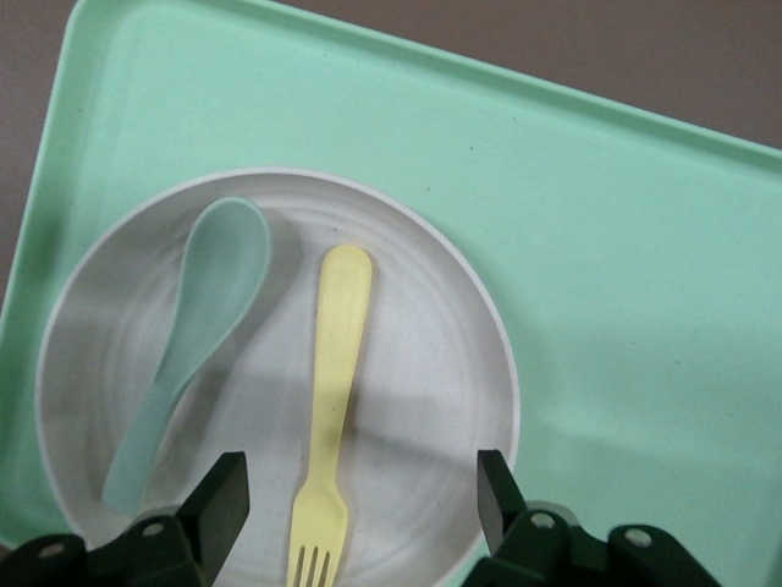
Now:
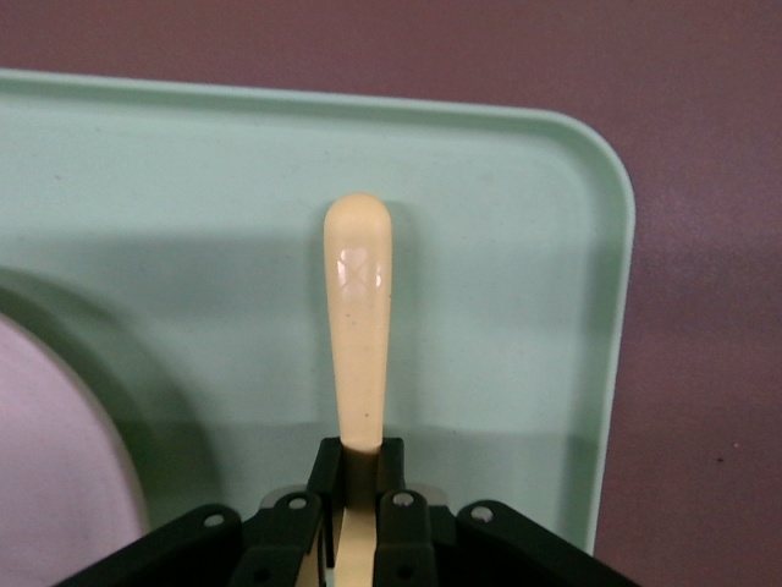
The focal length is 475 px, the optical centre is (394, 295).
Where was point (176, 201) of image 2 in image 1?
[562, 186]
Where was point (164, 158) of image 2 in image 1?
[561, 151]
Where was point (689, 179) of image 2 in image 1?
out of view
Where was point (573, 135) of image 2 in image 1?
out of view
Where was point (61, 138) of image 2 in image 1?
[484, 118]
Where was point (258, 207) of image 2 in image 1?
[624, 204]
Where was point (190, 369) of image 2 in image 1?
[538, 318]
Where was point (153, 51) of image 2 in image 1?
[570, 68]
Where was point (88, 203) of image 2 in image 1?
[492, 172]
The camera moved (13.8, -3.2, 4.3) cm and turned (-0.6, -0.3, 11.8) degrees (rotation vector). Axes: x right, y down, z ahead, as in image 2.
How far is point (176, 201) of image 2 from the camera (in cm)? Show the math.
In image 1: (562, 186)
Lens distortion: small
With the camera's turn undone = (562, 186) rotated by (0.6, 0.3, -11.8) degrees = (539, 148)
Disparity in x = 539 − 176 = 363 px
Pixels from centre = 539 − 394 = 145 px
Depth = (focal length × move right − pixels from centre × move ahead) ÷ disparity = (475 × 13.8 − 145 × 4.3) ÷ 363 = (6555 − 623.5) ÷ 363 = 5931.5 ÷ 363 = 16.3 cm
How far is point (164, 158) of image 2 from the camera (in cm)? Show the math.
In image 1: (561, 151)
Lens distortion: small
With the camera's turn undone = (561, 151) rotated by (0.6, 0.3, -11.8) degrees = (531, 114)
Disparity in x = 531 − 164 = 367 px
Pixels from centre = 531 − 394 = 137 px
Depth = (focal length × move right − pixels from centre × move ahead) ÷ disparity = (475 × 13.8 − 137 × 4.3) ÷ 367 = (6555 − 589.1) ÷ 367 = 5965.9 ÷ 367 = 16.3 cm
